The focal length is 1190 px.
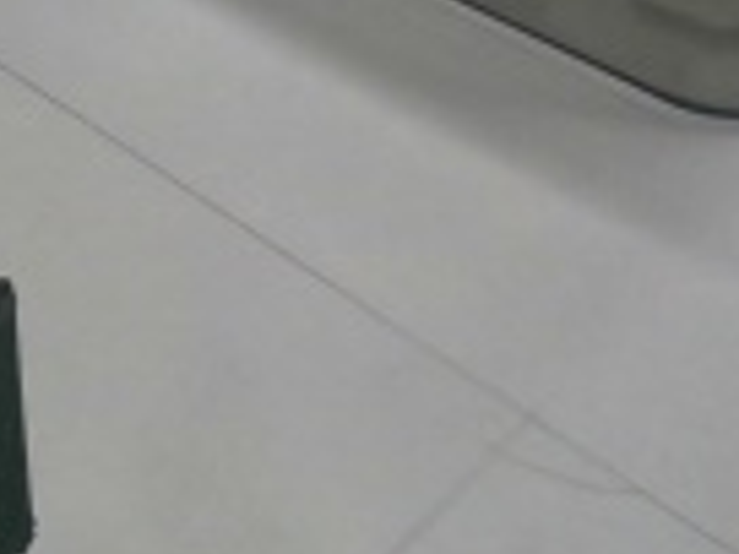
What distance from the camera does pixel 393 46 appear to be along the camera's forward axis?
0.720 feet

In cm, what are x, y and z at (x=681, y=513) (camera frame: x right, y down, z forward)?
(4.0, 3.0, 15.3)

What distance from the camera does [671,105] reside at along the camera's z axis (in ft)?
0.668

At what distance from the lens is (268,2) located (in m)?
0.232

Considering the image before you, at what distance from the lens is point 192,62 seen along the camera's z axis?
0.724 feet

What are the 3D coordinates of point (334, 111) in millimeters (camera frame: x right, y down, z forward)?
(-6, -29, 209)

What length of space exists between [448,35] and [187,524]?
0.108 metres

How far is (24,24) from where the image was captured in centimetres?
23.3

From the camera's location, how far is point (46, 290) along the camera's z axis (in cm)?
18.5

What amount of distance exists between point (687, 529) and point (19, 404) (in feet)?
0.297

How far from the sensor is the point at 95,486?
0.161m

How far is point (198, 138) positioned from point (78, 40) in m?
0.040

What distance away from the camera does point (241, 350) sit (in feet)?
0.574

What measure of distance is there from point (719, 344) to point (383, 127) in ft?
0.226

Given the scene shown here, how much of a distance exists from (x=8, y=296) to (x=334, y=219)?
99mm

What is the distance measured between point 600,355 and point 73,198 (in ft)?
0.299

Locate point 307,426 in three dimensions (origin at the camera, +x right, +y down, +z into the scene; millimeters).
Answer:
(-9, 21, 165)

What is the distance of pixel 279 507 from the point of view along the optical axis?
15.7 cm
